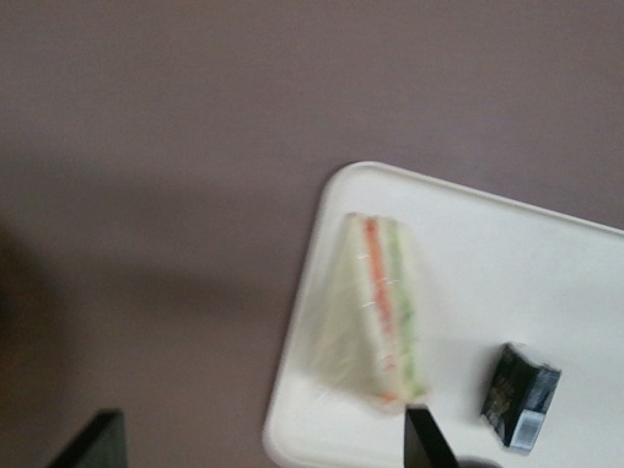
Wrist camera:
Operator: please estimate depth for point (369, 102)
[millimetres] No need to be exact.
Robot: Approx. 374 millimetres
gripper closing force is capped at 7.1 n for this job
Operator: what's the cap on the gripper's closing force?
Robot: 7.1 n
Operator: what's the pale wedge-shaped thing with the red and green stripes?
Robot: a wrapped sandwich
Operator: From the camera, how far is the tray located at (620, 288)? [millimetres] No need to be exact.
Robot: Approx. 401 millimetres
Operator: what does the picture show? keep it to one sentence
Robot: a wrapped sandwich and a small dark box sit on a white tray on a brownish surface, with dark gripper fingers at the bottom edge.
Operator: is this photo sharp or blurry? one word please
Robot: blurry
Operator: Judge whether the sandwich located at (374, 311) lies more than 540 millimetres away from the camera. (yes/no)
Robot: No
